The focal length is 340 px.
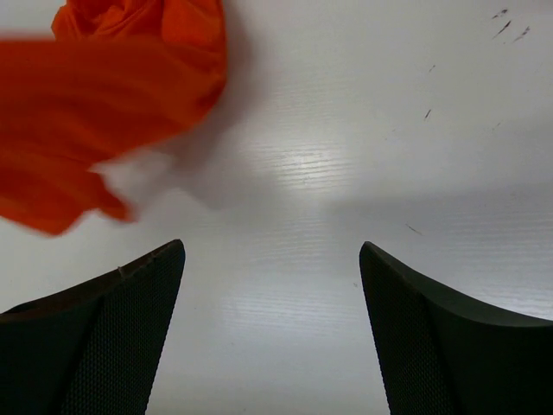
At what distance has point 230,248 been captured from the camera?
1.133ft

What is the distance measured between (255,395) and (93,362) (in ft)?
1.060

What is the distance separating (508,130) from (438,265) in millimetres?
121

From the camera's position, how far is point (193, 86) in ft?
0.927

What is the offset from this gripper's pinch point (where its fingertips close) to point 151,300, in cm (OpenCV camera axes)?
(-3.9, 1.3, -3.5)

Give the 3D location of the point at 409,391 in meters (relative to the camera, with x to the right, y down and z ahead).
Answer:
(0.033, 0.050, 0.090)

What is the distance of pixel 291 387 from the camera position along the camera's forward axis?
0.344 metres

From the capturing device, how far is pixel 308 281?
325mm

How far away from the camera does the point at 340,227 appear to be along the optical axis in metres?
0.310

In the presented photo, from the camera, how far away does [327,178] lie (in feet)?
1.012

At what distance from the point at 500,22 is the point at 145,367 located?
32.1cm

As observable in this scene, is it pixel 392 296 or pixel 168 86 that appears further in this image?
pixel 168 86

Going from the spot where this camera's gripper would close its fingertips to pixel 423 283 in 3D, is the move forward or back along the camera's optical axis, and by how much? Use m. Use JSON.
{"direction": "back", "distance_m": 0.052}

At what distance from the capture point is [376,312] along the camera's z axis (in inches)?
4.76

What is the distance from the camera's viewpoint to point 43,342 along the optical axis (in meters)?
0.064

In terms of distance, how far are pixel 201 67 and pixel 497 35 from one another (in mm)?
235

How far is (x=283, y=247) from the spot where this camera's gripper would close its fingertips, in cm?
18.1

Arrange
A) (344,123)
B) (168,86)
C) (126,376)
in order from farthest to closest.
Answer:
1. (344,123)
2. (168,86)
3. (126,376)

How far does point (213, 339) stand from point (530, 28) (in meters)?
0.397

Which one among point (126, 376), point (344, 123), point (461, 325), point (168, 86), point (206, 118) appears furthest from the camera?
point (206, 118)

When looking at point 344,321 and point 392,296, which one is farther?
point 344,321

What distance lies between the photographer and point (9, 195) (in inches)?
8.48

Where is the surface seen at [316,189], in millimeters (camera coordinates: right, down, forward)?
(30, -14, 312)

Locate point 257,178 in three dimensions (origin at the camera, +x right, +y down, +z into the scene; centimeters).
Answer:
(-2.6, -2.6, 32.8)

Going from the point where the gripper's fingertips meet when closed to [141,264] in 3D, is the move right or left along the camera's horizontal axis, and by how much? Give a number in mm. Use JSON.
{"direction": "left", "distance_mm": 42}

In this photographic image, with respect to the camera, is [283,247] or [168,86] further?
[283,247]

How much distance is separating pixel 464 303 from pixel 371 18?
0.271 m
